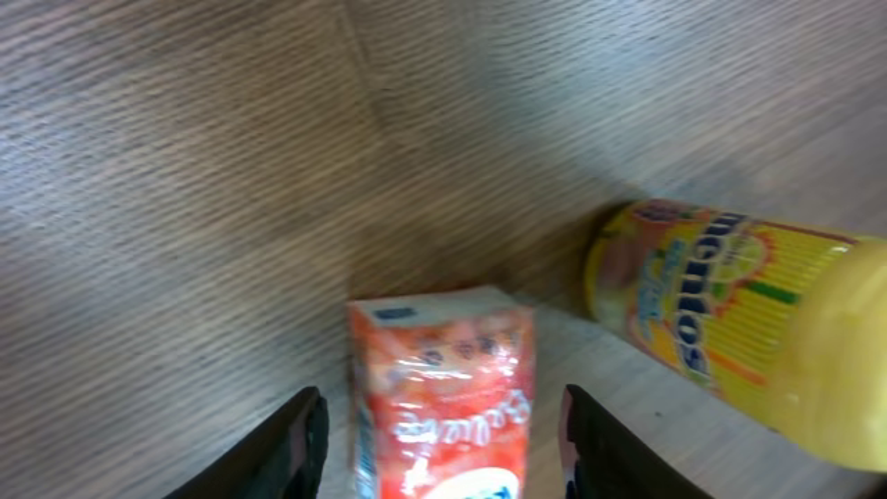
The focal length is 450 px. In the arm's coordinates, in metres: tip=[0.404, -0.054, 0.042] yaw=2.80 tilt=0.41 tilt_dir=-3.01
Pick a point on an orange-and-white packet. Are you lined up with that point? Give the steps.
Orange-and-white packet: at (445, 351)
Where the gripper would land: (406, 354)
Gap right in the image ≈ 0.010 m
Gap up in the image ≈ 0.001 m
Image right, in the arm's axes = (cos(yaw), sin(yaw)) = (cos(2.80), sin(2.80)) = (-0.942, 0.335)
Image up, in the arm's axes = (-sin(yaw), cos(yaw)) = (-0.335, -0.942)
Move = gap right * image right + gap up * image up = 0.010 * (-0.942, 0.335) + 0.001 * (-0.335, -0.942) = (-0.010, 0.002) m
Goal = tip + move = (0.404, -0.054) + (-0.010, 0.002) = (0.394, -0.052) m
Distance to move = sqrt((-0.010)^2 + 0.002^2) = 0.010 m
Lined up (within 0.02 m)? 0.010 < 0.02, so yes
